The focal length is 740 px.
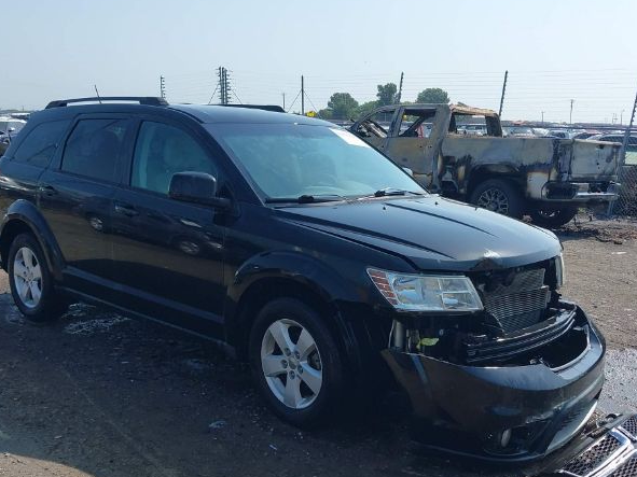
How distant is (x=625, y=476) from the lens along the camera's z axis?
12.4 ft

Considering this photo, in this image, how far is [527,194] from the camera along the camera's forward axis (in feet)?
39.0

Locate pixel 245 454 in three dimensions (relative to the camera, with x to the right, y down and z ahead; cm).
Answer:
(-40, 119, 403)

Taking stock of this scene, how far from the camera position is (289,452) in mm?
4035

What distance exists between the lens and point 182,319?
4968 millimetres

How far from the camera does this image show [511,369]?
3675mm

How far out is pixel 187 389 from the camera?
16.4 feet

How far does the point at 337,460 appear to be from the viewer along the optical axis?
156 inches

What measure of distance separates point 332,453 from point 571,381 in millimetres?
1346

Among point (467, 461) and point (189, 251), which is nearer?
point (467, 461)

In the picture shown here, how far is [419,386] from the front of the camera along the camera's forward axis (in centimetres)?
364

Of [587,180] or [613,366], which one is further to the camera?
[587,180]

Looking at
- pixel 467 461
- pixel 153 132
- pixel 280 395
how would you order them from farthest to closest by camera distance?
pixel 153 132 > pixel 280 395 > pixel 467 461

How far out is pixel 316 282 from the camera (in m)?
4.02

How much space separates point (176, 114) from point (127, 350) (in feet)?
6.23

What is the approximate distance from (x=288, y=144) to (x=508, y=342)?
2.19 meters

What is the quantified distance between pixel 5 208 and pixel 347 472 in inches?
170

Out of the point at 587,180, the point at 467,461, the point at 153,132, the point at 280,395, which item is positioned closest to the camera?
the point at 467,461

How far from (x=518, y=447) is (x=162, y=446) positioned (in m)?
1.96

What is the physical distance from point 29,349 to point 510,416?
3925 millimetres

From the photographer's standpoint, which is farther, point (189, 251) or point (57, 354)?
point (57, 354)

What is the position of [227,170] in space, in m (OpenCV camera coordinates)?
(-0.57, -0.43, 4.74)

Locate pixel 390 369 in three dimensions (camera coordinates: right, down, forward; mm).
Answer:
(370, 673, 3751)
